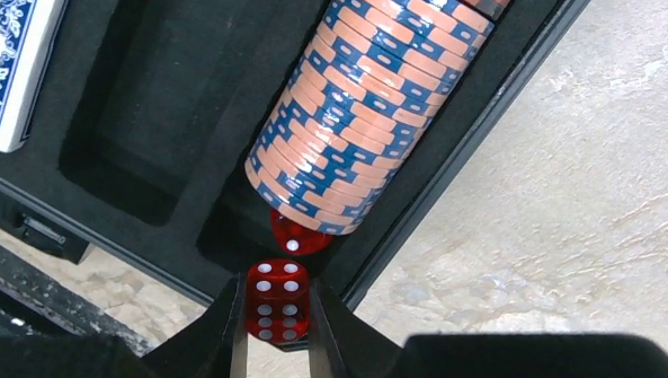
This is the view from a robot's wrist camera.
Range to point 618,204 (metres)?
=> Roughly 0.199 metres from the viewpoint.
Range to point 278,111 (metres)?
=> Roughly 0.133 metres from the viewpoint.
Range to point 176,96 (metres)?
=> Roughly 0.161 metres from the viewpoint.
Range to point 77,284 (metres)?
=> Roughly 0.236 metres from the viewpoint.
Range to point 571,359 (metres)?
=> Roughly 0.035 metres from the viewpoint.
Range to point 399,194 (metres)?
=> Roughly 0.149 metres from the viewpoint.
